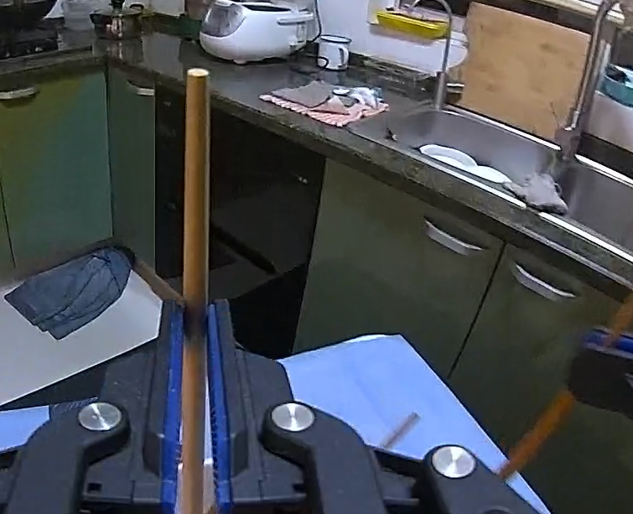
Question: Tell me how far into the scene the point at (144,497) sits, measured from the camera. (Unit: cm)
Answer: It's roughly 6.8 centimeters from the lens.

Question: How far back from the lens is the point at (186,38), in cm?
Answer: The depth is 163.5 centimeters.

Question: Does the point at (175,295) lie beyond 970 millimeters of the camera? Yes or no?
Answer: Yes.

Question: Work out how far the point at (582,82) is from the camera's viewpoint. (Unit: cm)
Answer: 101.1 centimeters or so.

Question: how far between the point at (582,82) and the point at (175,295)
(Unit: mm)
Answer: roughly 1360 millimeters

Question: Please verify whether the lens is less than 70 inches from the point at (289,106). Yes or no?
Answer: Yes.

